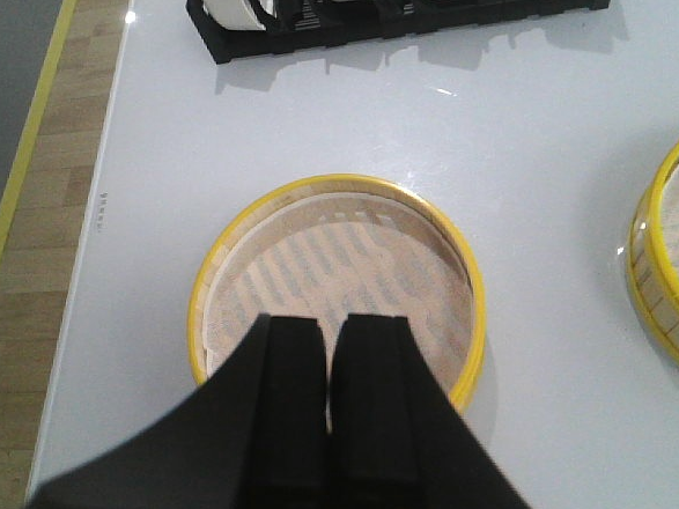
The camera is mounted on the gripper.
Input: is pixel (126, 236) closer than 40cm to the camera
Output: no
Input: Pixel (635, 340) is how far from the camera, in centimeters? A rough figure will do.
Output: 42cm
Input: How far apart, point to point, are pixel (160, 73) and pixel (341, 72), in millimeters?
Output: 210mm
